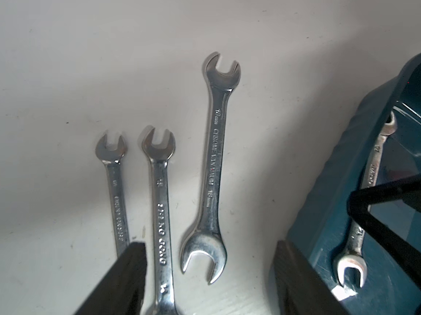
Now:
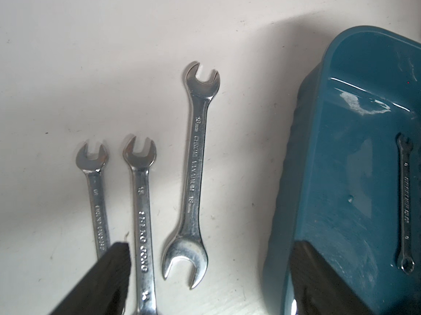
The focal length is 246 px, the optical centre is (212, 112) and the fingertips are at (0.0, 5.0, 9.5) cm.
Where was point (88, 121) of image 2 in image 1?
[108, 111]
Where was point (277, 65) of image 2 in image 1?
[301, 58]
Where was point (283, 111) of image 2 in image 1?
[306, 105]
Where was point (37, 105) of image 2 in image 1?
[58, 95]
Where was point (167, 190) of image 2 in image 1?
[185, 183]
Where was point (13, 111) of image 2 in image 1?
[34, 101]
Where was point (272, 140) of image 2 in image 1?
[293, 135]
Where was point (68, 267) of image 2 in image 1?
[88, 256]
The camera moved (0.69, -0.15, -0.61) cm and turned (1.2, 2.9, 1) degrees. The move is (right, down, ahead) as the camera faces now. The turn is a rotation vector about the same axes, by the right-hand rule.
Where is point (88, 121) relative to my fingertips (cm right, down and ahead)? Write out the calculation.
Match in image 1: (108, 111)
Lens distortion: small
Corrected for the turn = (108, 111) rotated by (-1.2, -2.9, -1) degrees = (93, 118)
Parallax in x = 93 - 88 = 5 px, too small to triangulate
Depth ~ 20.7 cm
Right of the camera = (x - centre x) * depth / focal length = (88 - 212) * 20.7 / 246 = -10.4 cm
Down from the camera = (y - centre y) * depth / focal length = (121 - 112) * 20.7 / 246 = 0.8 cm
Offset = (right, down, depth) - fingertips = (-10.4, 0.8, 20.7) - (0.0, 5.0, 9.5) = (-10.4, -4.2, 11.2) cm
Would the fingertips close on that exact spot? no
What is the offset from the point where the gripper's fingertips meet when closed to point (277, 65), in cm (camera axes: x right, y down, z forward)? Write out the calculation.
Match in image 1: (301, 58)
Lens distortion: small
Corrected for the turn = (301, 58) rotated by (-1.2, -2.9, -1) degrees = (286, 63)
Parallax in x = 286 - 277 = 9 px, too small to triangulate
Depth ~ 25.3 cm
Right of the camera ~ 6.7 cm
Down from the camera ~ -4.6 cm
Offset = (right, down, depth) - fingertips = (6.7, -4.6, 25.3) - (0.0, 5.0, 9.5) = (6.7, -9.6, 15.8) cm
Would the fingertips close on that exact spot? no
